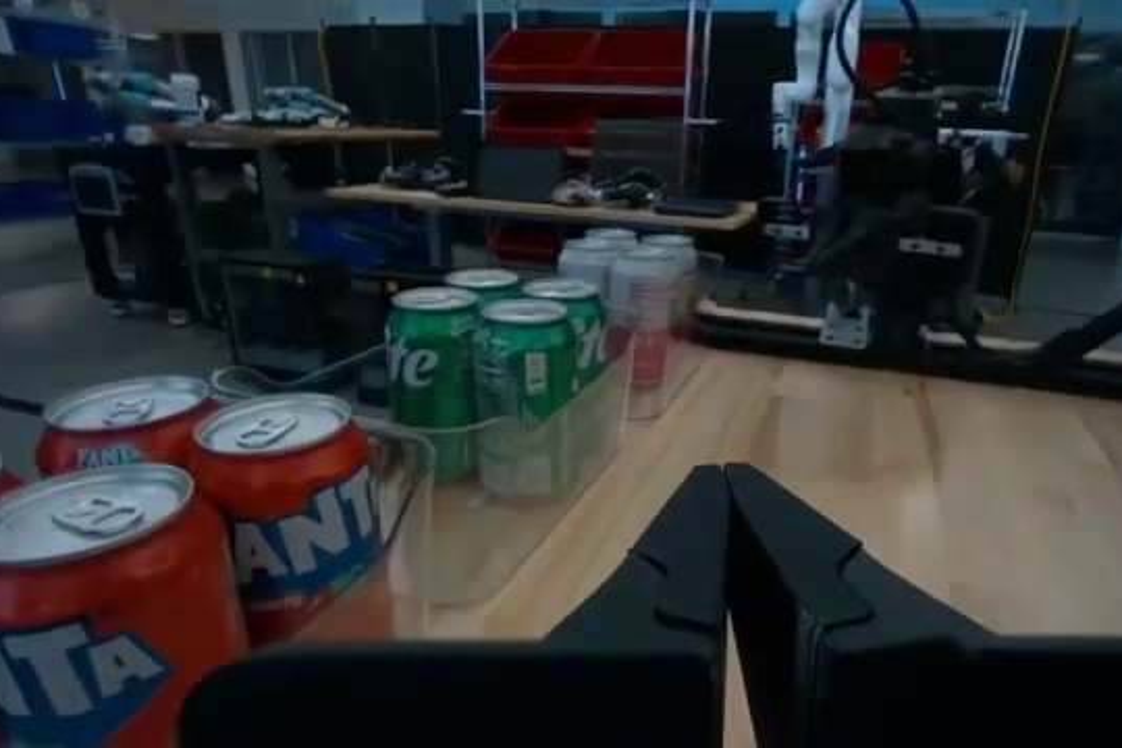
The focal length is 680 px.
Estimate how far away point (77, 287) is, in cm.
421.9
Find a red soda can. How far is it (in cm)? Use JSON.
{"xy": [279, 466], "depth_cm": 24.0}
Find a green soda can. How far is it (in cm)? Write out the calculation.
Location: (435, 312)
Edge pixels: (391, 383), (472, 383)
Apparent size = 472 − 391 = 81 px
Real size ≈ 5.4 cm
Distance = focal length × real size ÷ apparent size = 680 × 5.4 ÷ 81 = 45.3 cm
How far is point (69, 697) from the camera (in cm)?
18.5
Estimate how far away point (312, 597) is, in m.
0.252
